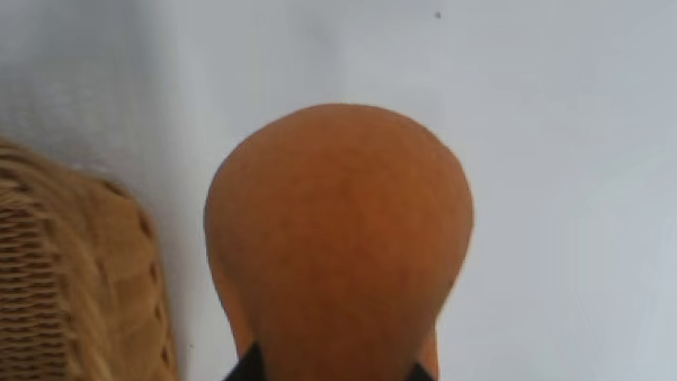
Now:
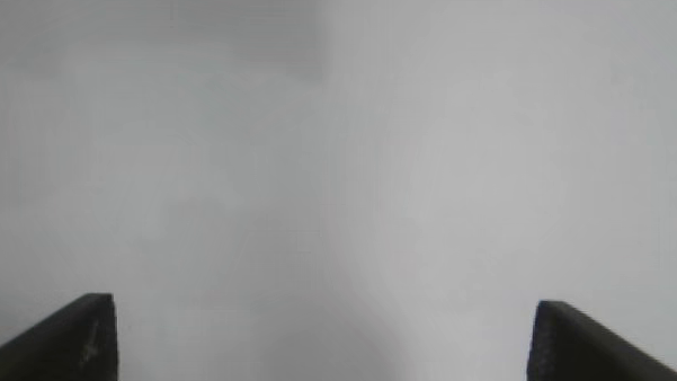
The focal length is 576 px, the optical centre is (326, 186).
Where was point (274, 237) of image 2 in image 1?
out of view
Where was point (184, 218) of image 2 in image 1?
out of view
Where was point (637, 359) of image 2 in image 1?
on the gripper
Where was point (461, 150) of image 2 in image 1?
out of view
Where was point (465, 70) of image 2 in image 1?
out of view
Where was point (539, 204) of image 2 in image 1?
out of view
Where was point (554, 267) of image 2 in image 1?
out of view
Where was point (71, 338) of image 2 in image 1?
on the gripper
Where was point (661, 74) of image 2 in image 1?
out of view
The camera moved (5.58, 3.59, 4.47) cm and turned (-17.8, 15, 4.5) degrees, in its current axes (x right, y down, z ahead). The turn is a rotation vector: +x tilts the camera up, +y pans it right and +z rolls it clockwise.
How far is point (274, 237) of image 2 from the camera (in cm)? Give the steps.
Match in image 1: out of view, so can't triangulate
Depth by eye ~ 26.0 cm
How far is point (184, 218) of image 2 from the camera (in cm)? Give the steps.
Match in image 1: out of view, so can't triangulate
Depth by eye ~ 25.5 cm
